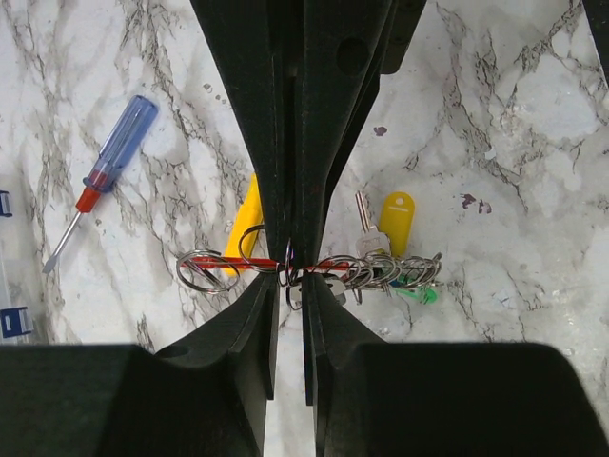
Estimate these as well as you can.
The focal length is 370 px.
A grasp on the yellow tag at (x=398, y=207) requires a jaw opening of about 0.02 m.
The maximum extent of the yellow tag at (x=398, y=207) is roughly 0.04 m.
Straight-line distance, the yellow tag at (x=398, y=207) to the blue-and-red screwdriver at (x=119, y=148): 0.25 m.
